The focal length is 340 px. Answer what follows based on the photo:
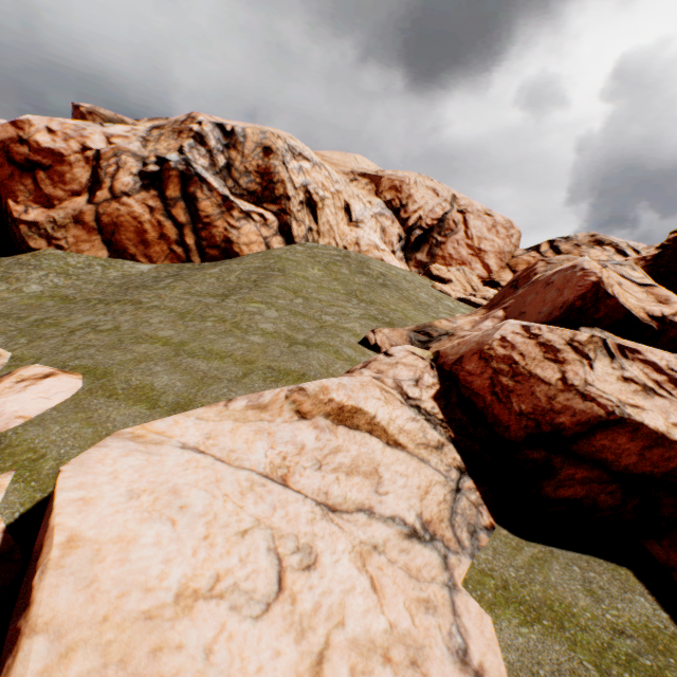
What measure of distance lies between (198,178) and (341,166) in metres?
32.3

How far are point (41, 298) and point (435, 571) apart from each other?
2500 centimetres

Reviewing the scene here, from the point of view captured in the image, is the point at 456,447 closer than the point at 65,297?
Yes

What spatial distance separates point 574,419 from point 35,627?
10.1 metres

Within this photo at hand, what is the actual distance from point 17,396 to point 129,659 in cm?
806

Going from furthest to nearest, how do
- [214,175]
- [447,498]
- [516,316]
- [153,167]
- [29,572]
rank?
1. [214,175]
2. [153,167]
3. [516,316]
4. [447,498]
5. [29,572]

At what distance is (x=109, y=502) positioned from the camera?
5.05 metres

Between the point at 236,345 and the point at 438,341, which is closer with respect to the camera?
the point at 236,345

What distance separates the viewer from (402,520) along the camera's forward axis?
711 cm

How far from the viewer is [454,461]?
888 centimetres

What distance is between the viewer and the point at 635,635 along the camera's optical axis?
578 cm

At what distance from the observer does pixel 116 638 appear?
3775 millimetres

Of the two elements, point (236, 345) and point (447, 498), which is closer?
point (447, 498)

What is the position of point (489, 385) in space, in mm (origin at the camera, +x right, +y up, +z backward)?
(4258, -1330, -9562)

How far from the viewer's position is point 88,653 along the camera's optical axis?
3.63 m

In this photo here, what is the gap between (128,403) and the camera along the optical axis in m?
9.19

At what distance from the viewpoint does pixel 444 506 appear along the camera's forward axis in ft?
25.8

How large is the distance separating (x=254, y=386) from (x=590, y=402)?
357 inches

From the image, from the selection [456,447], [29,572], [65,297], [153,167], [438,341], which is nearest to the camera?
[29,572]

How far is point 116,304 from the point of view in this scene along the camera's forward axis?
18.0 meters

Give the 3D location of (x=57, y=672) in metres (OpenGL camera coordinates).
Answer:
(-2.88, -3.43, -3.47)

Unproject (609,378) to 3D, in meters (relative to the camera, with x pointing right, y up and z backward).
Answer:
(7.02, -1.03, -8.76)

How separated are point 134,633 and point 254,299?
16.3 metres
